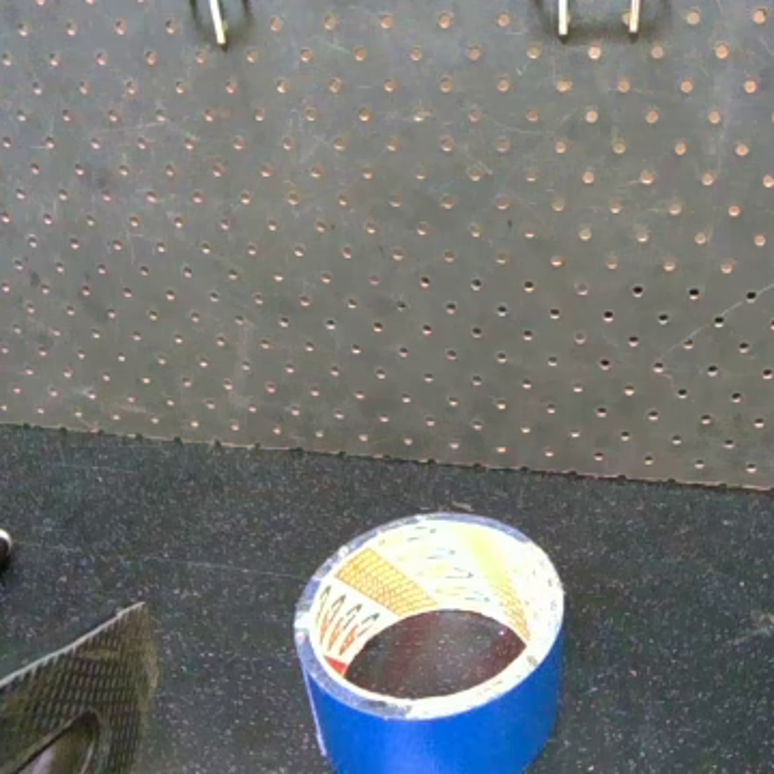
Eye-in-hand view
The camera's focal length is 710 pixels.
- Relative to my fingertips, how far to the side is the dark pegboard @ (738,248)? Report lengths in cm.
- right 10.9 centimeters
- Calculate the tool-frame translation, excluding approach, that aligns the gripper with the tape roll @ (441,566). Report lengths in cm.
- left 1.9 centimeters / down 11.5 centimeters
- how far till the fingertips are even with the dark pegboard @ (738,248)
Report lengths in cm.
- 23.6 centimeters
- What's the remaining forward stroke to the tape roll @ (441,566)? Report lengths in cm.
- 13.6 centimeters
